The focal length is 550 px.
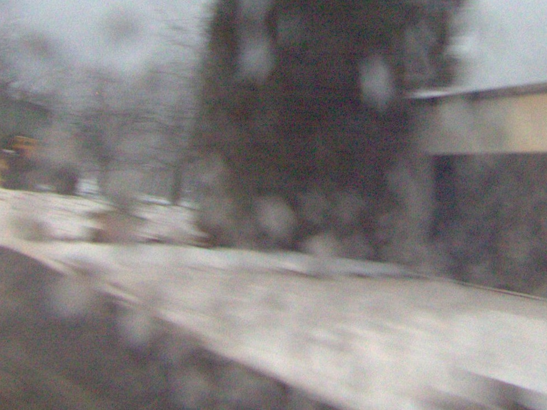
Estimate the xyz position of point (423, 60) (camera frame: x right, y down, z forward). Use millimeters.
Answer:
(2485, -2301, 8876)

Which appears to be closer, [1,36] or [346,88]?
[346,88]

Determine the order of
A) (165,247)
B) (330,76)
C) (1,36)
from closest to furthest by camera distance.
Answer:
(165,247) < (330,76) < (1,36)

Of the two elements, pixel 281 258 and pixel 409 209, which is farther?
pixel 409 209

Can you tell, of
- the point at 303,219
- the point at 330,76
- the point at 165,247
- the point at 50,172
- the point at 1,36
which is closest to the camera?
the point at 165,247

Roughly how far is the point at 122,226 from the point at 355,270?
373cm

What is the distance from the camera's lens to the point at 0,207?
34.3 feet

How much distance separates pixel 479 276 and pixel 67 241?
6.27 metres

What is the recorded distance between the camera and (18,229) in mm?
8390

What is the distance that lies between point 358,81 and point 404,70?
84 centimetres

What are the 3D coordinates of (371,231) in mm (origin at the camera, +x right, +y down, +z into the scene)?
(1713, 451, 9552)

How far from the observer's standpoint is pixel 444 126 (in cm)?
965

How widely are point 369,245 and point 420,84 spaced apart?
2802 millimetres

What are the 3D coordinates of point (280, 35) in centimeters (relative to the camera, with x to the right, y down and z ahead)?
(12, -248, 831)

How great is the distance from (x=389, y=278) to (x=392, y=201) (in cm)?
159

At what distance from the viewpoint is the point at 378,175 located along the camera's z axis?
32.5 feet

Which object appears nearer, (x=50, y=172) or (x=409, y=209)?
(x=409, y=209)

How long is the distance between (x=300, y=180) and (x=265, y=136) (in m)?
0.88

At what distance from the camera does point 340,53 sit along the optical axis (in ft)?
26.7

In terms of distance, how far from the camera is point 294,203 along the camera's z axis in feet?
28.5

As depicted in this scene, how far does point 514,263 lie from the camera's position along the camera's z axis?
8.47 m

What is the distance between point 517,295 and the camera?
8.14 m

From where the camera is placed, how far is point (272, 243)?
8.63 meters
